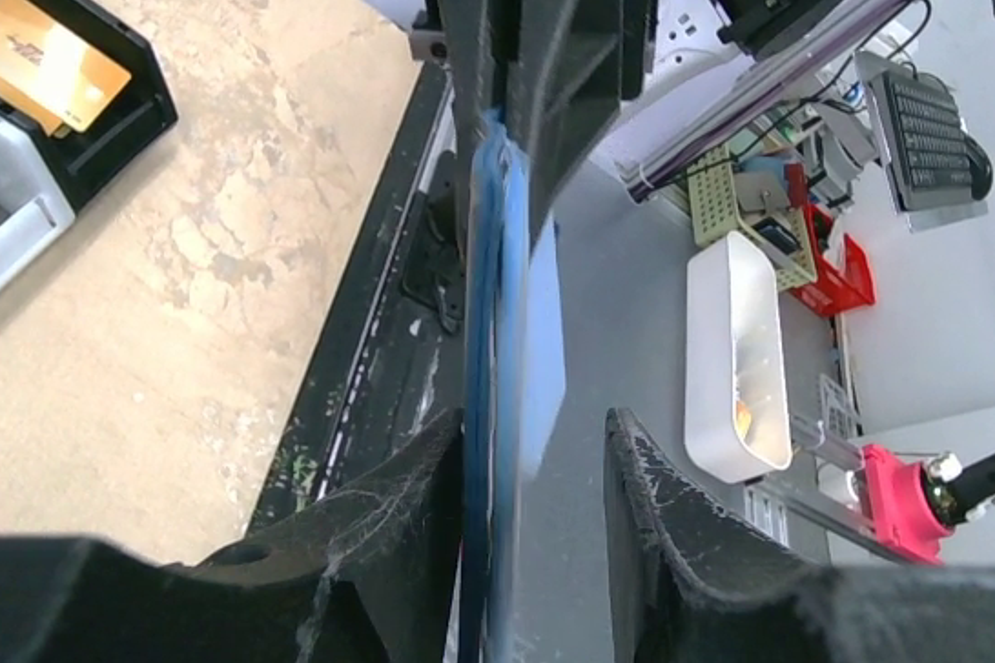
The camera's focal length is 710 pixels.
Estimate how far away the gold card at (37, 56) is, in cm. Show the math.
Actual size ≈ 5.4 cm
Edges: (14, 90), (59, 26)
Apparent size = sqrt((59 - 14)^2 + (90 - 26)^2) = 78 px
Depth = focal length * actual size / apparent size = 710 * 5.4 / 78 = 49.2 cm
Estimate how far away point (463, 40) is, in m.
0.168
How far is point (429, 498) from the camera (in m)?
0.106
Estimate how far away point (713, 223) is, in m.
1.023
